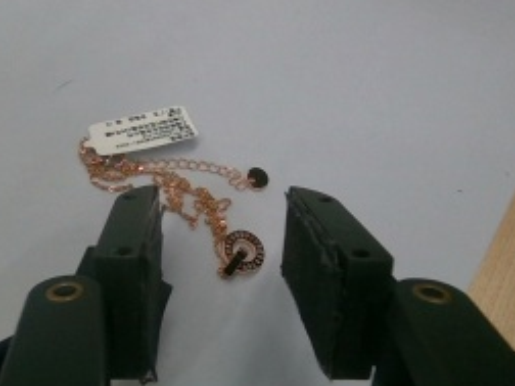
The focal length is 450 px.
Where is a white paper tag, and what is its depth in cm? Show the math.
Location: (142, 127)
Edge pixels: (86, 144), (190, 121)
Apparent size = √((190 - 86)² + (144 - 121)²) = 107 px
Real size ≈ 3.2 cm
Distance = focal length × real size / apparent size = 450 × 3.2 / 107 = 13.5 cm
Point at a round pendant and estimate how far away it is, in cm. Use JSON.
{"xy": [244, 252], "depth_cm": 12.8}
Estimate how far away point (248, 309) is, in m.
0.124
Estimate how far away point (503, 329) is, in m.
0.138
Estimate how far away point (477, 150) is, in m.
0.155
